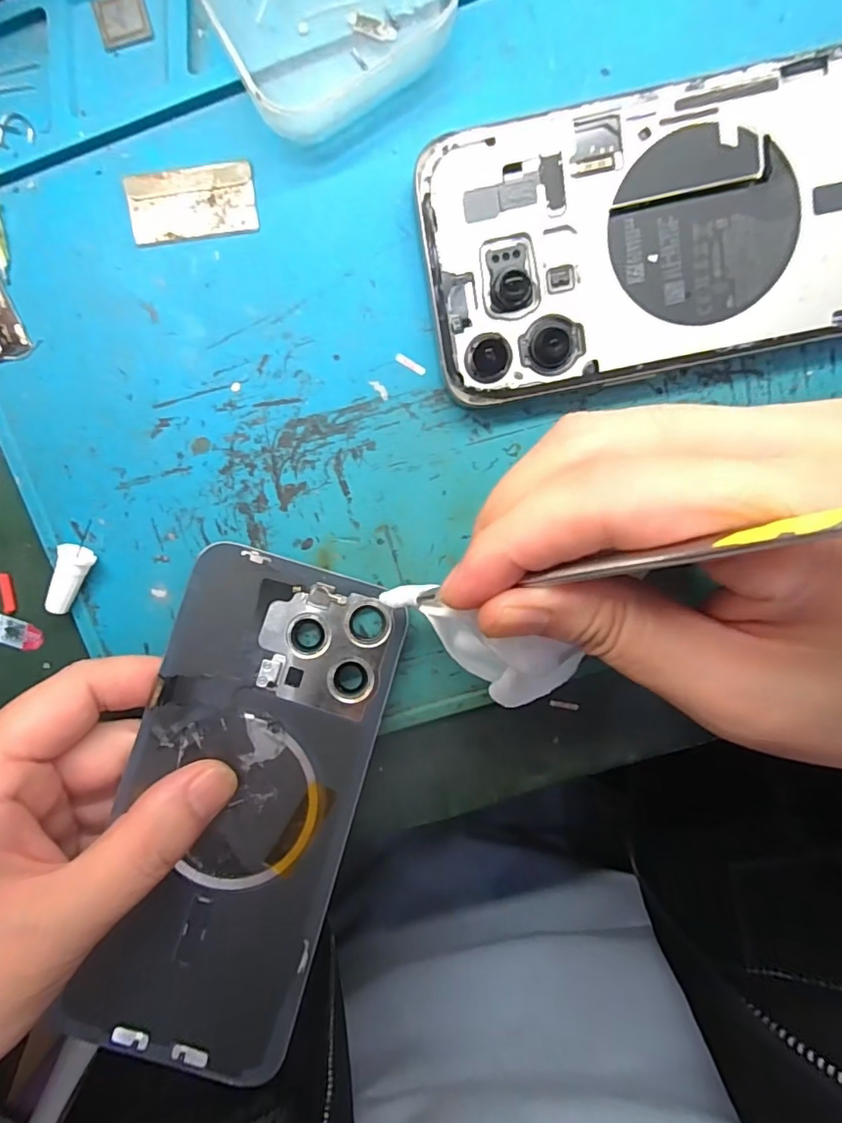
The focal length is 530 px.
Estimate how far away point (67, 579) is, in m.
0.17
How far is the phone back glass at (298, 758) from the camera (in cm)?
17.1
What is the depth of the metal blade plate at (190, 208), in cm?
16.2
